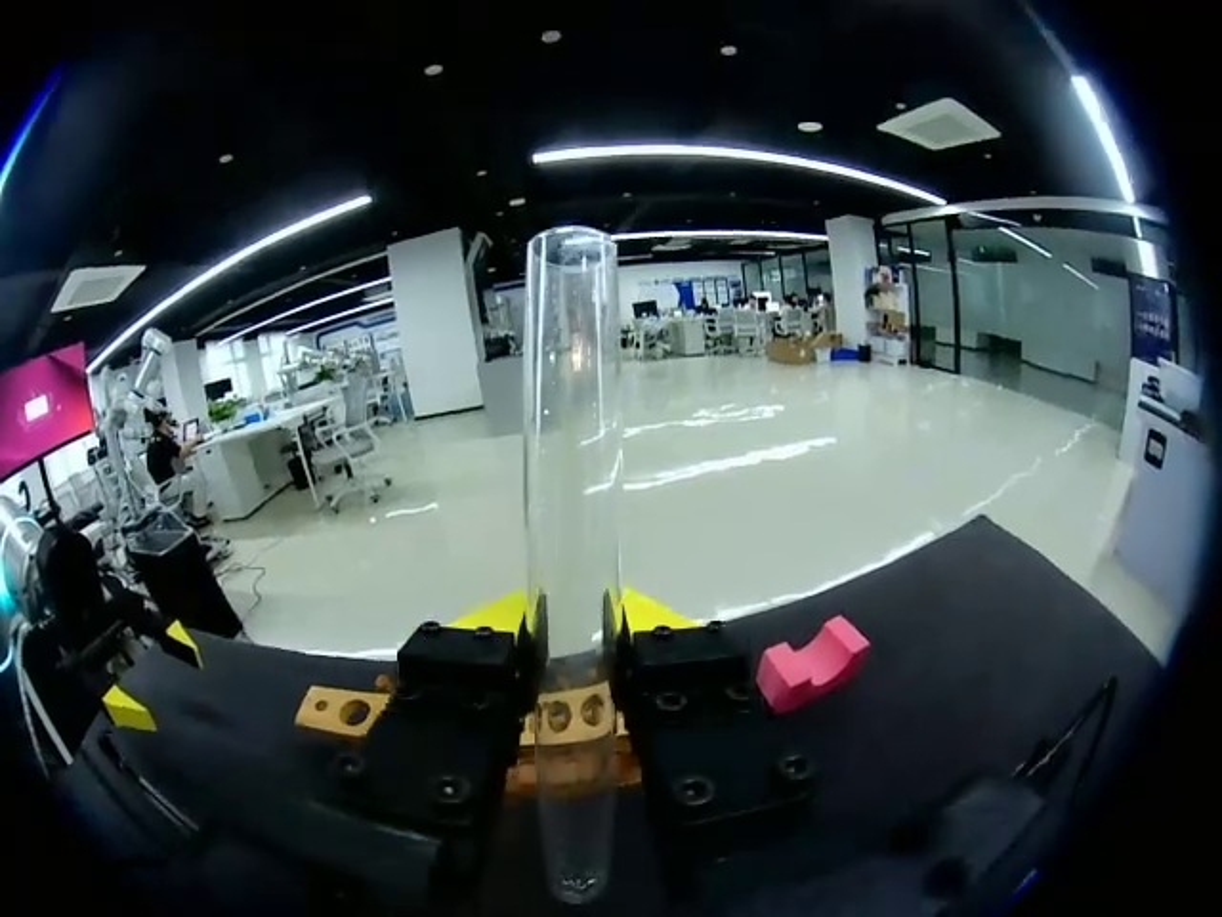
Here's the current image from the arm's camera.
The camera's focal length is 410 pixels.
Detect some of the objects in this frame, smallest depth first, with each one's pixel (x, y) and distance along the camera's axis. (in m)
1. pink plastic block: [789, 679]; 0.217 m
2. white office chair: [350, 442]; 2.811 m
3. cardboard box: [799, 350]; 5.445 m
4. white office chair: [793, 321]; 6.108 m
5. white office chair: [718, 329]; 6.269 m
6. white office chair: [747, 337]; 6.274 m
7. white desk: [688, 333]; 6.376 m

